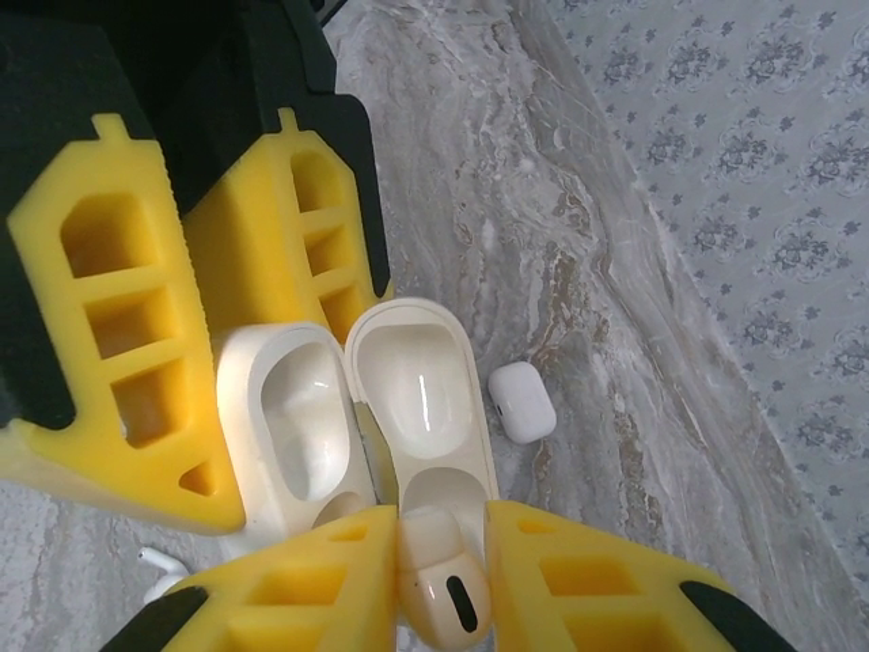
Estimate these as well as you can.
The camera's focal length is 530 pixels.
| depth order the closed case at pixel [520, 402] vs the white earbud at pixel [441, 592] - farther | the closed case |
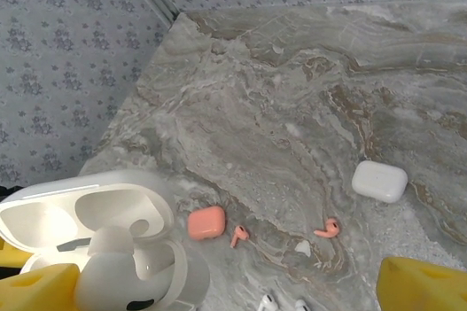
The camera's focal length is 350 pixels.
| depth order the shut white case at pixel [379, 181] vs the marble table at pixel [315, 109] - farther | the marble table |
